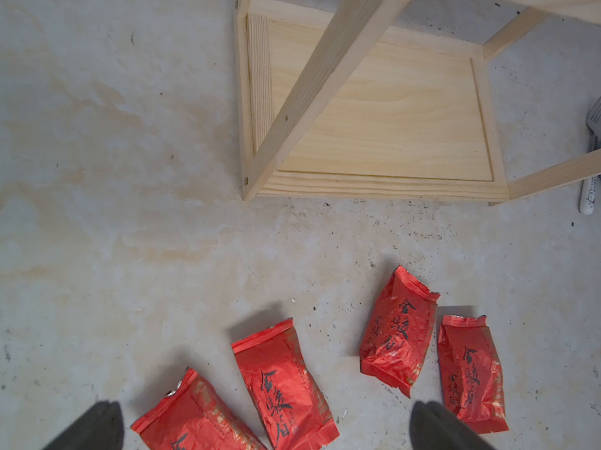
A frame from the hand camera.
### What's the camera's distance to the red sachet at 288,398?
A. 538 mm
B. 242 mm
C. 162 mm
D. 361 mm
B. 242 mm

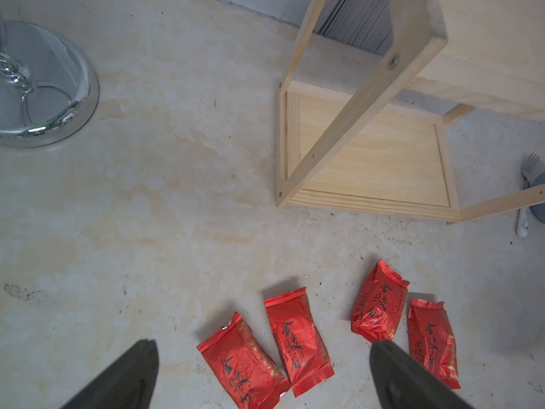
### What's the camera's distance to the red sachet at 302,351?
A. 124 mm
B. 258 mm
B. 258 mm

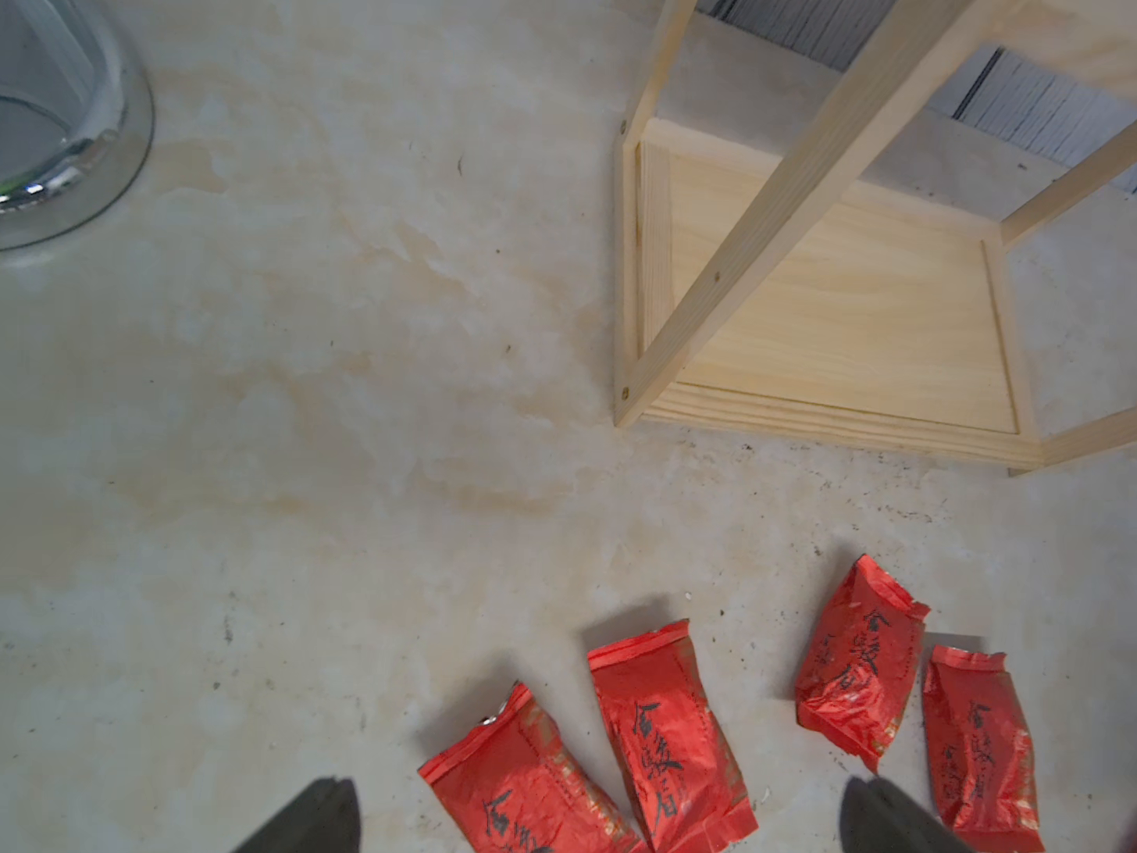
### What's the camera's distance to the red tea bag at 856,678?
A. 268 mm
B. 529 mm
A. 268 mm

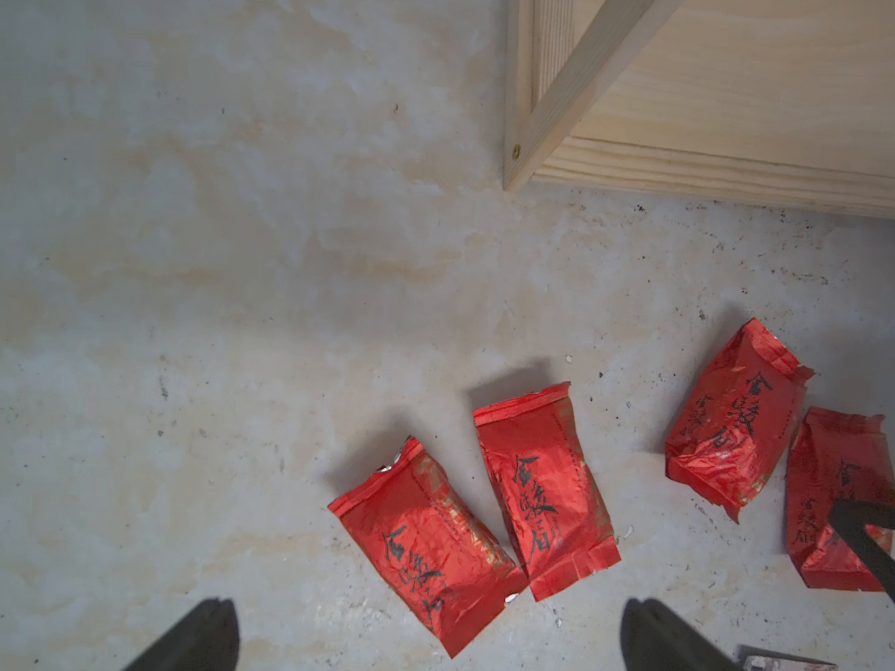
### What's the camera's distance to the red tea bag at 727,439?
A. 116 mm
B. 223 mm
B. 223 mm

